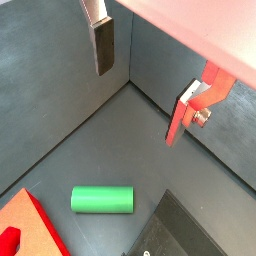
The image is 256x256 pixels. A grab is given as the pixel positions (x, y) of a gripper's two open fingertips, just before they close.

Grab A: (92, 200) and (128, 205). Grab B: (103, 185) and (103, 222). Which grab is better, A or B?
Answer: B

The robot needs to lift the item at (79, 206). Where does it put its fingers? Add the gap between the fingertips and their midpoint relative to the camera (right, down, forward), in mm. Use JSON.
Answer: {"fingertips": [[102, 223], [104, 184]], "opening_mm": 51, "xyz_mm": [-37, 96, 270]}

